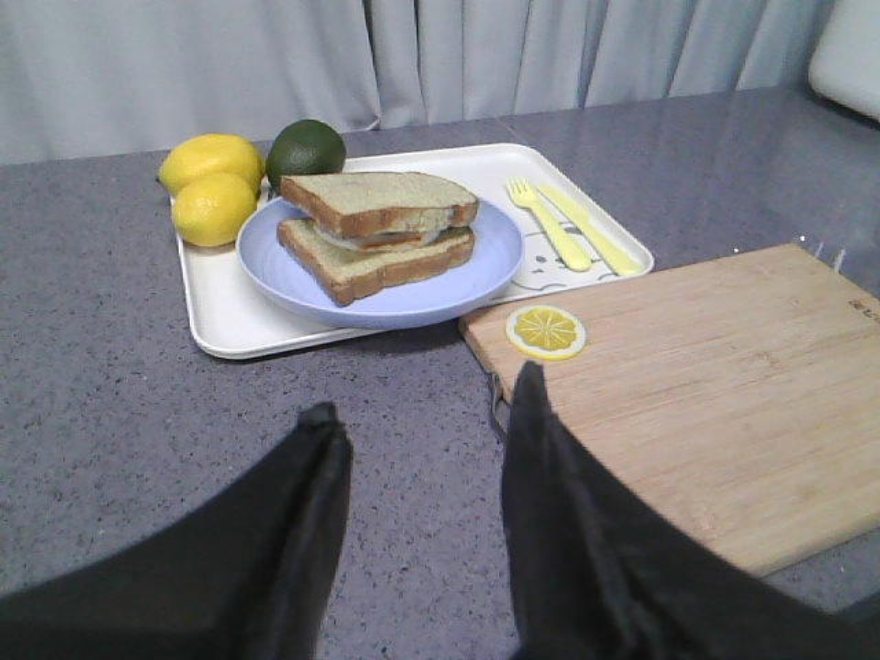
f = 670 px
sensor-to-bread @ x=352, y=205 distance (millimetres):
488
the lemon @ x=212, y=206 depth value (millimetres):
537
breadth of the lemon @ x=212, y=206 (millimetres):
53
